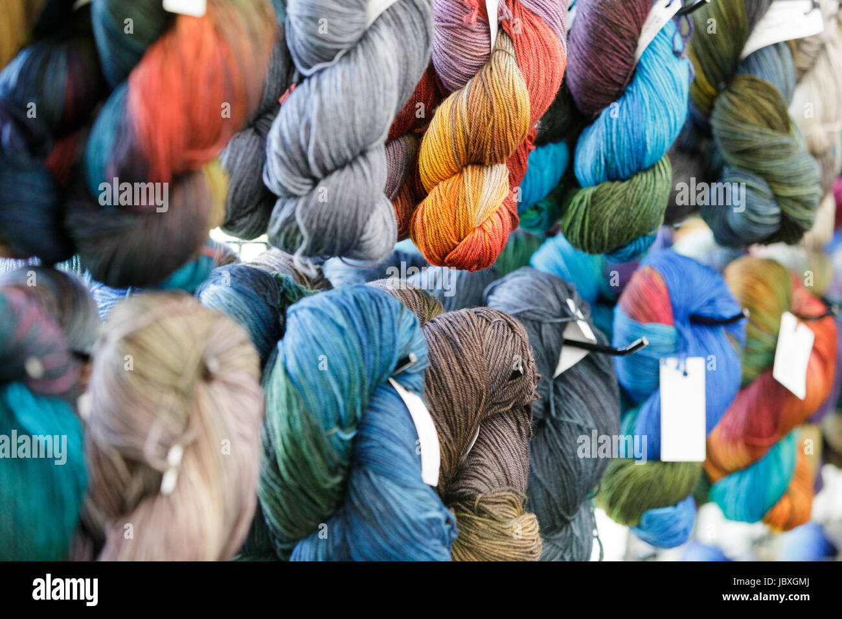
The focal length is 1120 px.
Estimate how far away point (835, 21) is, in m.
0.882
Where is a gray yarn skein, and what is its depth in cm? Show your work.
Pixel: (561, 411)
Endpoints: (546, 274), (578, 557)
Apparent size = √((578 - 546)² + (557 - 274)²) = 285 px
Physical size ≈ 21.7 cm
Depth = focal length · physical size / apparent size = 1120 · 21.7 / 285 = 85.3 cm
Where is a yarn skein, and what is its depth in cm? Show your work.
Pixel: (679, 335)
Endpoints: (646, 540), (686, 257)
Apparent size = √((686 - 646)² + (540 - 257)²) = 286 px
Physical size ≈ 23.0 cm
Depth = focal length · physical size / apparent size = 1120 · 23.0 / 286 = 90.1 cm
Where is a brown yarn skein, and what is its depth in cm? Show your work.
Pixel: (482, 412)
Endpoints: (459, 311), (504, 559)
Apparent size = √((504 - 459)² + (559 - 311)²) = 252 px
Physical size ≈ 16.7 cm
Depth = focal length · physical size / apparent size = 1120 · 16.7 / 252 = 74.2 cm
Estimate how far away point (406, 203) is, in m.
0.779
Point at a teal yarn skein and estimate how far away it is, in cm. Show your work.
Pixel: (348, 436)
Endpoints: (339, 290), (356, 557)
Apparent size = √((356 - 339)² + (557 - 290)²) = 268 px
Physical size ≈ 15.9 cm
Depth = focal length · physical size / apparent size = 1120 · 15.9 / 268 = 66.4 cm
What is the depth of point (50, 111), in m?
0.575
